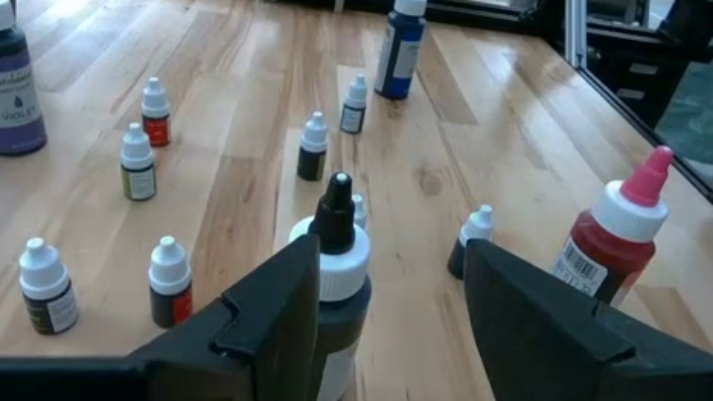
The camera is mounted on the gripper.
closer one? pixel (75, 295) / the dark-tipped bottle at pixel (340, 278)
The closer one is the dark-tipped bottle at pixel (340, 278).

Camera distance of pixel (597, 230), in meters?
Depth: 0.218 m.

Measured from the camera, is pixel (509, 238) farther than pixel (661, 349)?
Yep

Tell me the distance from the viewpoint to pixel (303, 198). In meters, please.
It's roughly 0.331 m from the lens.

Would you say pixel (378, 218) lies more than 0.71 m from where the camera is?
Nope

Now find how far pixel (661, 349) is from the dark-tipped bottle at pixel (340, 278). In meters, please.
Looks like 0.100 m.

